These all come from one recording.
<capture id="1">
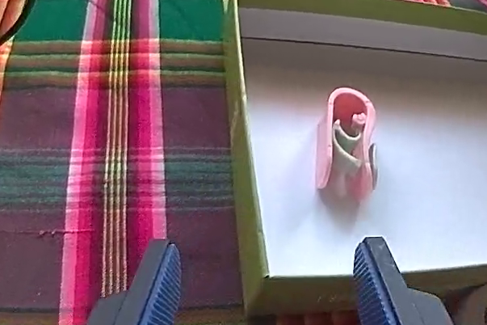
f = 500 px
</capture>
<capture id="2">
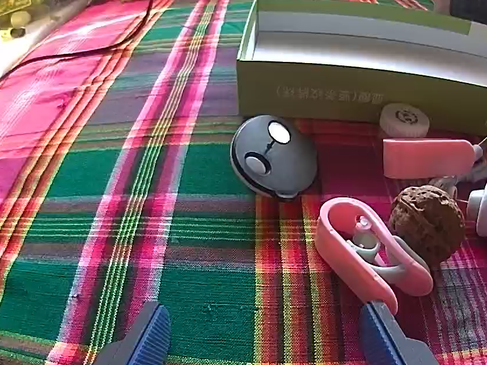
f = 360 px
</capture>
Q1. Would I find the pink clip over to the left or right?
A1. right

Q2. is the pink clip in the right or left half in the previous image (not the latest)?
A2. right

